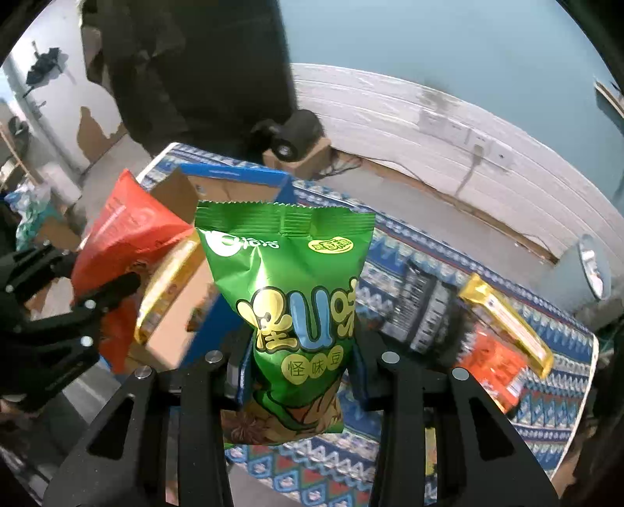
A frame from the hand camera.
The nearer to the camera, of the point at [410, 135] and the point at [340, 269], is the point at [340, 269].
The nearer to the camera, of the point at [206, 376] and the point at [225, 159], is the point at [206, 376].
The nearer to the camera, of the point at [176, 314] and the point at [417, 122], is the point at [176, 314].
In this image, the depth of the point at [144, 375] is roughly 2.4 inches.
